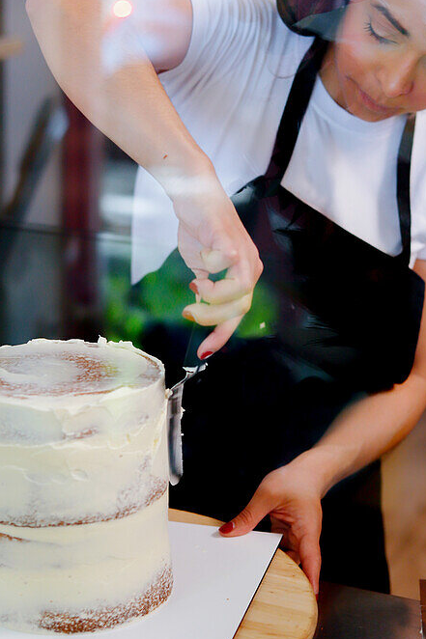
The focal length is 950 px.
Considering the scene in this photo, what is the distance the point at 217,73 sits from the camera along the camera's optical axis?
90 cm

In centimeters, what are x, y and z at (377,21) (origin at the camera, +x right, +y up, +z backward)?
(14, 26, -83)

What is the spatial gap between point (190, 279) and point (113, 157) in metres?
0.15

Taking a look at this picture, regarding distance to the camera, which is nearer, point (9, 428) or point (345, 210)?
point (9, 428)

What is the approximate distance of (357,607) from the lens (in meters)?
0.84

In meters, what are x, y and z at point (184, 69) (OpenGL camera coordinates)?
(-0.03, 0.24, -0.91)

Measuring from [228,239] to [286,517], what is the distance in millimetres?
292

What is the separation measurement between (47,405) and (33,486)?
6cm

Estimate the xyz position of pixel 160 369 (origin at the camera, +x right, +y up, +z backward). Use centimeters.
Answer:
(-4, -4, -76)

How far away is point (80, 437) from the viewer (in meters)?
0.66

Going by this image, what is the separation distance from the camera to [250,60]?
0.89m

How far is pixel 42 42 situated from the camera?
3.27 feet

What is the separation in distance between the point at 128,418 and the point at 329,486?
346 millimetres

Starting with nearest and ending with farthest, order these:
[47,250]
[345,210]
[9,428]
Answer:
1. [9,428]
2. [345,210]
3. [47,250]

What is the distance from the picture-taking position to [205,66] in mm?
903

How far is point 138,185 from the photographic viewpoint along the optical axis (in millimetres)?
951

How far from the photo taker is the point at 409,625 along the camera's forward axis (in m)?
0.82

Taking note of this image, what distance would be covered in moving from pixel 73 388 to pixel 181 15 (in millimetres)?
399

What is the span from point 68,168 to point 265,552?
0.47m

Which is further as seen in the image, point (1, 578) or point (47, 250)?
point (47, 250)

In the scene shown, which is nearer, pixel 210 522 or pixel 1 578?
pixel 1 578

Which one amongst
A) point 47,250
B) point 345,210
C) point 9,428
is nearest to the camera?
point 9,428

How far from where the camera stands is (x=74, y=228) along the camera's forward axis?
1.04 m
